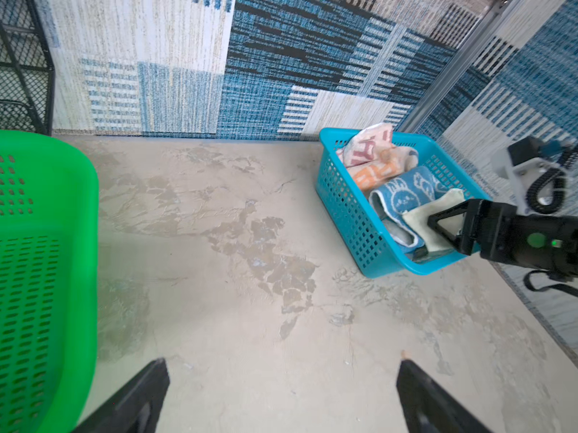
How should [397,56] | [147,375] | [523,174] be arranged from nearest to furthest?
[147,375] < [523,174] < [397,56]

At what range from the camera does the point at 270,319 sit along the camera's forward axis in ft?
1.012

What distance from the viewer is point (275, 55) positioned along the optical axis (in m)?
0.421

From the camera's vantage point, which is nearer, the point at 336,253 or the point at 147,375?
the point at 147,375

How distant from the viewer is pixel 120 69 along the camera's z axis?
0.339 metres

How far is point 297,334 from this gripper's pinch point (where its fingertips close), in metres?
0.235

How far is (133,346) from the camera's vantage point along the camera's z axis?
242mm

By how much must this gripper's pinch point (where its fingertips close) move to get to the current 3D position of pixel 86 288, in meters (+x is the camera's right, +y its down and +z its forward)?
(-0.140, 0.000, 0.074)

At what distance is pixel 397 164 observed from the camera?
0.426m

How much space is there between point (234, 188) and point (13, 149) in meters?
0.251

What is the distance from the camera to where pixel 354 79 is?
0.534 metres

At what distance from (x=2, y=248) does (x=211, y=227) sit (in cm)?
21.0

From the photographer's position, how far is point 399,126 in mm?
737

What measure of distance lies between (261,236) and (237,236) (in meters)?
0.037

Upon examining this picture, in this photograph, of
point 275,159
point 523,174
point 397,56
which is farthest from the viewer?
point 397,56

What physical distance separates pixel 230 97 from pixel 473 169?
60.7 centimetres

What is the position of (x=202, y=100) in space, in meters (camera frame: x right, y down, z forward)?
(-0.155, -0.194, 0.424)

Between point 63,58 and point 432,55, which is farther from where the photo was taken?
point 432,55

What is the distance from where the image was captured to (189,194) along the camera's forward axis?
36.7 cm

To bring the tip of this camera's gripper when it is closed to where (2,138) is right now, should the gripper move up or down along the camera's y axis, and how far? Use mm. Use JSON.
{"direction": "up", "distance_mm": 114}

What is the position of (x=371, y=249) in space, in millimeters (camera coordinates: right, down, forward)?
(120, 45, 363)

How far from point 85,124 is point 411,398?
1.634 feet

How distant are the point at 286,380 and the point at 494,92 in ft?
2.318

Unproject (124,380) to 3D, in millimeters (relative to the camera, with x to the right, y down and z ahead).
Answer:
(-153, 143, 225)

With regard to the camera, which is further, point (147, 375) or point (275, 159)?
point (275, 159)

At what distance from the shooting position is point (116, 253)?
0.927 ft

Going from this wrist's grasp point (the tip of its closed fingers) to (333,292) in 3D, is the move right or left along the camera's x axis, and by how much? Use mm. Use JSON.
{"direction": "right", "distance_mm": 68}
